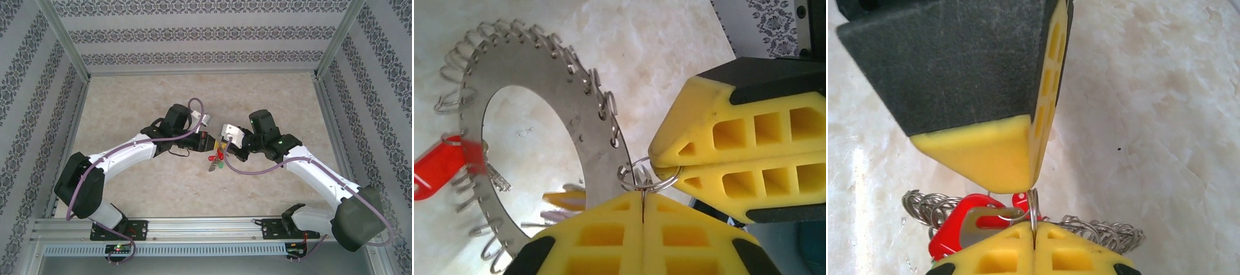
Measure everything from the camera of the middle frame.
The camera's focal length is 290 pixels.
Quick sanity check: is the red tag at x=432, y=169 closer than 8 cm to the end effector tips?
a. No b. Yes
a.
